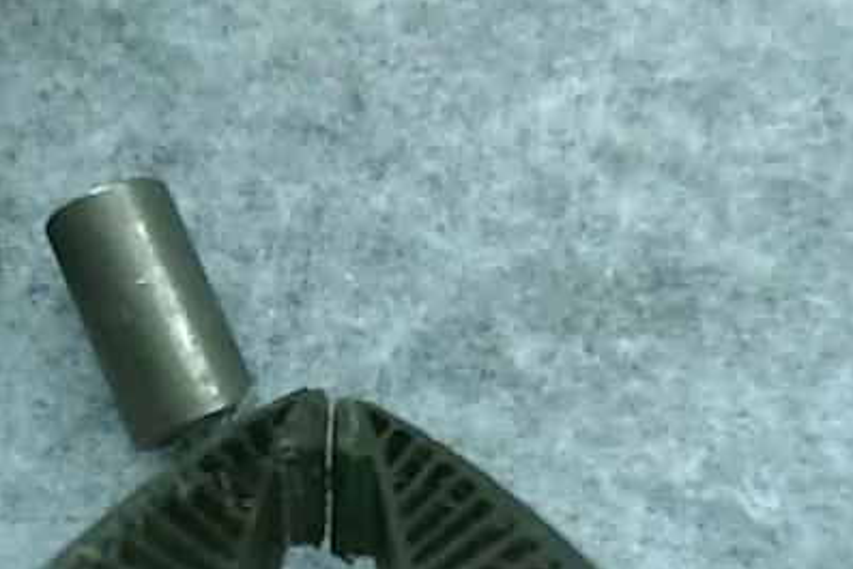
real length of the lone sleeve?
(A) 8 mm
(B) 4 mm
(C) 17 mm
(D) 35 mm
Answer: D
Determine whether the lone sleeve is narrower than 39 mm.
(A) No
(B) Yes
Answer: B
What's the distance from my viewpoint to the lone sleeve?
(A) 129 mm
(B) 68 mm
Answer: A
